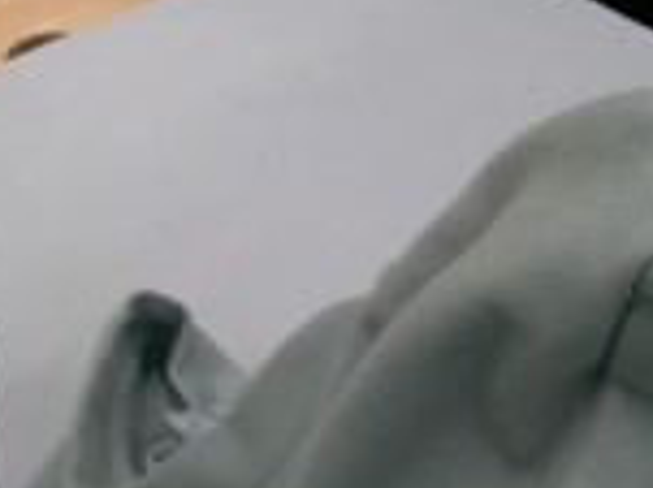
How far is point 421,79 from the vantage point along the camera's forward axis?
471 mm

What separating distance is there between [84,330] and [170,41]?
18.6 cm

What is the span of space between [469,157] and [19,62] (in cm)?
21.6

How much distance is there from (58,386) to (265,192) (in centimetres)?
12.6

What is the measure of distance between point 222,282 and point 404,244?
0.08m

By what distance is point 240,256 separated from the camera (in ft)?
1.24

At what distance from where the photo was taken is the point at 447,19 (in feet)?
1.69

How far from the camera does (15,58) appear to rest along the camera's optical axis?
0.45 meters

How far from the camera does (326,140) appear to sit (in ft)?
1.42

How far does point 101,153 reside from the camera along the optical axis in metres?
0.41

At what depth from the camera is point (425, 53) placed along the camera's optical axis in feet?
1.60

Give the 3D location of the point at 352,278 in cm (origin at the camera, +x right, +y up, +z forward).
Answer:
(1.0, -1.4, 37.3)

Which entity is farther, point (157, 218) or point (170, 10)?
point (170, 10)

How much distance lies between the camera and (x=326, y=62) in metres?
0.47

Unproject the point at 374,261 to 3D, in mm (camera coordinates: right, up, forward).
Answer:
(19, -7, 380)

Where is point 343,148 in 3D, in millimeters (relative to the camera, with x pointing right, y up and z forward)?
(8, 43, 428)

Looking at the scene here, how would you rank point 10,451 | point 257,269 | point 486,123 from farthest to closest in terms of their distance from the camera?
point 486,123 → point 257,269 → point 10,451

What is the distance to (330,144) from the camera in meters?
0.43

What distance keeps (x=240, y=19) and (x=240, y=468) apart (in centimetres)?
32.4

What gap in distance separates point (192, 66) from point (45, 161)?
0.306 feet

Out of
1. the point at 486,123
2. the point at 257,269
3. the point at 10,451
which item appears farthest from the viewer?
the point at 486,123
